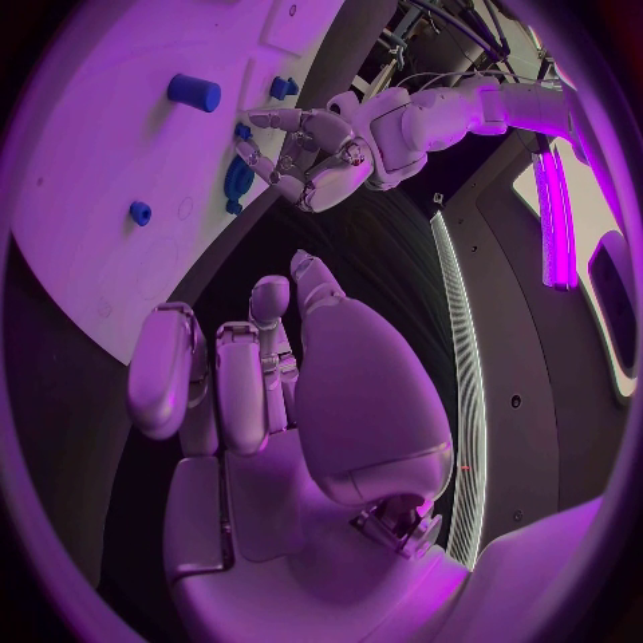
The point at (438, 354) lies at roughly 1.36 meters from the camera.
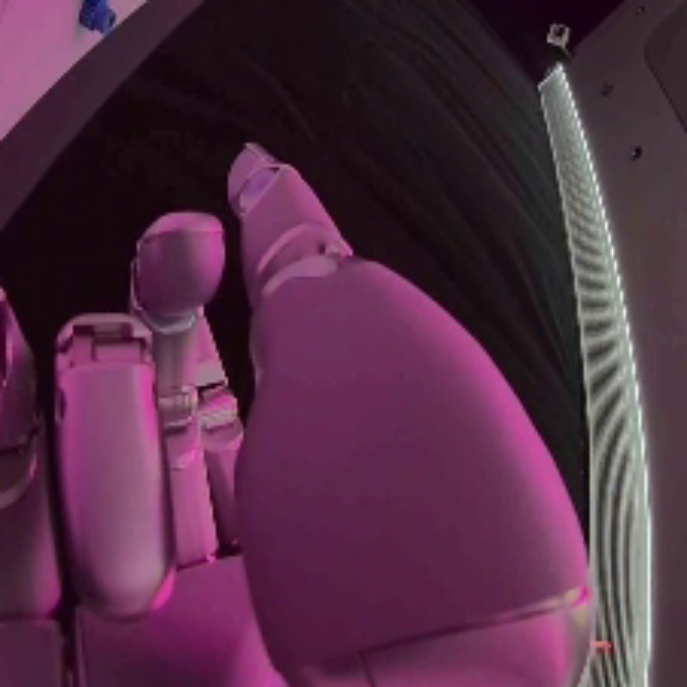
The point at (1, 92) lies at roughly 0.17 meters from the camera.
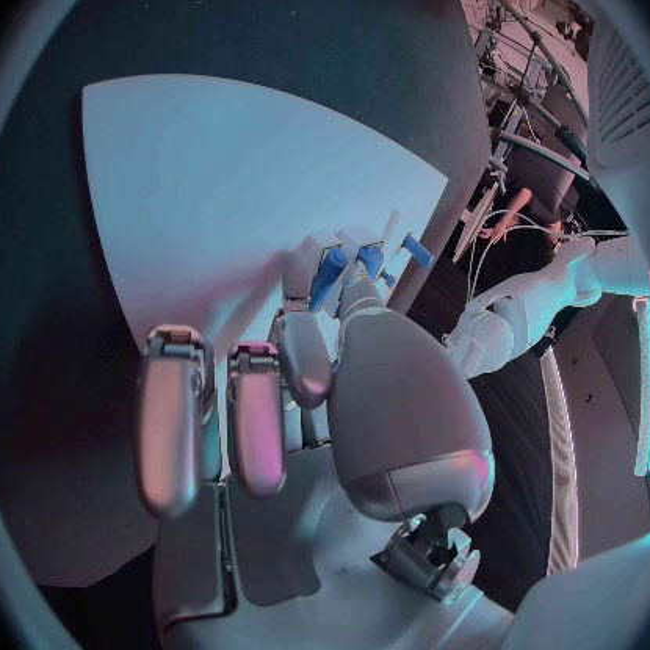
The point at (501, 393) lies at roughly 1.36 meters from the camera.
